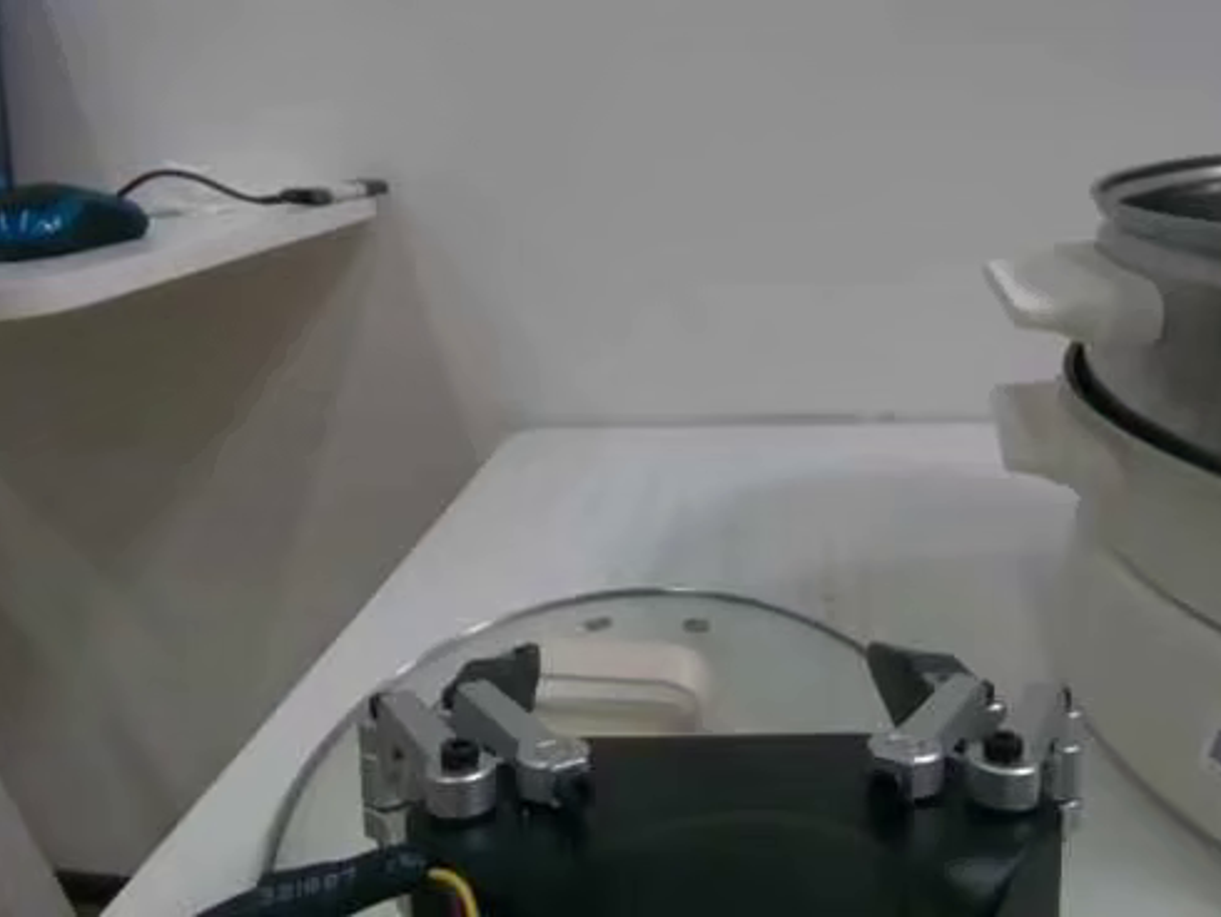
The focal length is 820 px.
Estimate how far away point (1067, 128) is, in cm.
57.4
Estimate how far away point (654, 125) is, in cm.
62.2
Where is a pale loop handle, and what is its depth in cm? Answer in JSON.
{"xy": [1067, 295], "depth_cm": 27.7}
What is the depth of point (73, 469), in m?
0.850
